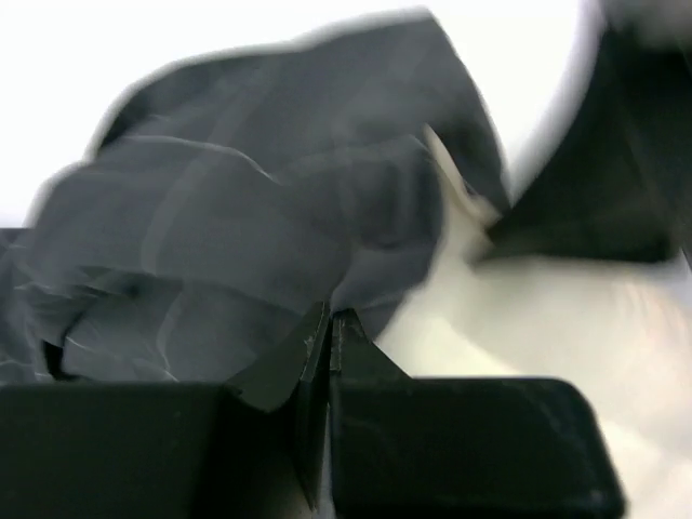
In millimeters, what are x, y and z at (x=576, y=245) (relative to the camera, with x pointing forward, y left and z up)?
(136, -74, 6)

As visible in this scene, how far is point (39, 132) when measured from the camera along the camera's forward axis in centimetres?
32.5

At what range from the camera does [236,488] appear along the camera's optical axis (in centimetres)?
4.1

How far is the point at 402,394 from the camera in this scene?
0.033 meters

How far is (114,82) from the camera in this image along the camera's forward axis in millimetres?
317

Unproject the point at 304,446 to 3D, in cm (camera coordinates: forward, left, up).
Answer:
(6.5, 0.7, -2.8)

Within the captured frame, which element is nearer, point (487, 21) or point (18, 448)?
point (18, 448)

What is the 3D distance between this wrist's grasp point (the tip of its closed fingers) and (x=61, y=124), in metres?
0.305

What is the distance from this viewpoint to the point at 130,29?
0.312 metres

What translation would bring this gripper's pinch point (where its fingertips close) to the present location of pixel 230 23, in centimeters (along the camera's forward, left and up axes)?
(16.0, 8.1, 19.5)

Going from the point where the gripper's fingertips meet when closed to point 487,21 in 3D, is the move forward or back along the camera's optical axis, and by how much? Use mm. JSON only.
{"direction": "forward", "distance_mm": 152}

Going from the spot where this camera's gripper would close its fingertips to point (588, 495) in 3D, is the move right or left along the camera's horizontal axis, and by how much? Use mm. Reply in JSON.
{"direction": "right", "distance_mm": 22}

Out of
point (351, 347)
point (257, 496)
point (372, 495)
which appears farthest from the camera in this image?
point (351, 347)

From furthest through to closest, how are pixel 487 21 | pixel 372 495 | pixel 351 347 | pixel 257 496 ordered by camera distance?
pixel 487 21
pixel 351 347
pixel 257 496
pixel 372 495

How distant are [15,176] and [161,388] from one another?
39.4 cm

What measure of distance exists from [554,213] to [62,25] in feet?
1.217

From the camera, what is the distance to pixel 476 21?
302 millimetres

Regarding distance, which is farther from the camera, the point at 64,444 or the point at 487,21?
the point at 487,21

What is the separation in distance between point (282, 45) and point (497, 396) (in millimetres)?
332

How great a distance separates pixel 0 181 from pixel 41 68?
0.307 feet

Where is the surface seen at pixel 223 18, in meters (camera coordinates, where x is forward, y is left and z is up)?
(0.309, 0.093, 0.182)

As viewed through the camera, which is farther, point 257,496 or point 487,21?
point 487,21

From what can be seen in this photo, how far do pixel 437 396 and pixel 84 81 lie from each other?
0.384 m

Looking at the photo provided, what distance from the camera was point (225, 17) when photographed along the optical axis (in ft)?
1.014

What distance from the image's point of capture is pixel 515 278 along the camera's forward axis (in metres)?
0.205

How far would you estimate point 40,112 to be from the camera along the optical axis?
32.3 cm

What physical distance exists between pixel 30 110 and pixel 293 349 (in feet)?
1.153
